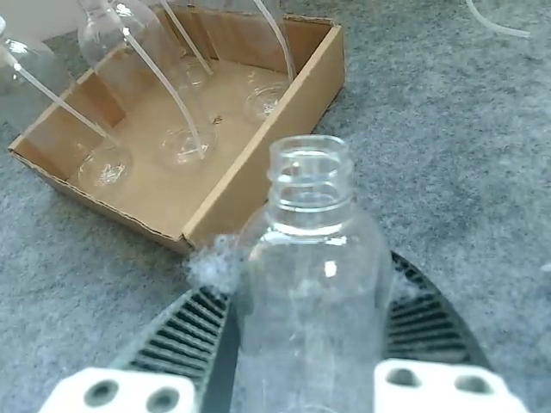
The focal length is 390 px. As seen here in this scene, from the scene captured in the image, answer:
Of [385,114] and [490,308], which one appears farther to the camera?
[385,114]

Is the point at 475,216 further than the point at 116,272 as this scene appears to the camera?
No

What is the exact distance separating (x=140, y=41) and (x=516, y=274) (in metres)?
0.20

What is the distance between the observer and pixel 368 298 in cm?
10.1

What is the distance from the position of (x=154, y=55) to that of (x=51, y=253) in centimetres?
13.4

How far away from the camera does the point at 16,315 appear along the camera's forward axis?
0.22 m

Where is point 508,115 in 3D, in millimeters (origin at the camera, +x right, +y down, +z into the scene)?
(124, -48, 207)

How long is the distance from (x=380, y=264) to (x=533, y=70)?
189mm

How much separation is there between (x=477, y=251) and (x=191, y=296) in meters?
0.13

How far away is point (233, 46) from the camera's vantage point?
221 mm

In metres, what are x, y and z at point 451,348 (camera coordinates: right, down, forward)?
(0.039, 0.031, 0.086)

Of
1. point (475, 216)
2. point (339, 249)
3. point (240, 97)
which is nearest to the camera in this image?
point (339, 249)

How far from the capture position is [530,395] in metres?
0.14

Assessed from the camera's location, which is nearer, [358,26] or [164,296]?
[164,296]

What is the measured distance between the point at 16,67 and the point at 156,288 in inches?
5.14

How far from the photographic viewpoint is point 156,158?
256mm

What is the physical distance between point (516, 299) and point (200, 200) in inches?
6.41

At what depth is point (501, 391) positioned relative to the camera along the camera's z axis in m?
0.07

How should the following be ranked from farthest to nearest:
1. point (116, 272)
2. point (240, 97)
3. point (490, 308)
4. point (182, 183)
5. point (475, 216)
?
point (240, 97)
point (182, 183)
point (116, 272)
point (475, 216)
point (490, 308)

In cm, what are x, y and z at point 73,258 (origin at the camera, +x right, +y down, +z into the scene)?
(-11.8, 3.1, 22.9)

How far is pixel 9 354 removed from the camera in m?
0.20

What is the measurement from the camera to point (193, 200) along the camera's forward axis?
0.750 ft

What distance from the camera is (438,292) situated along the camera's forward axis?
0.335ft
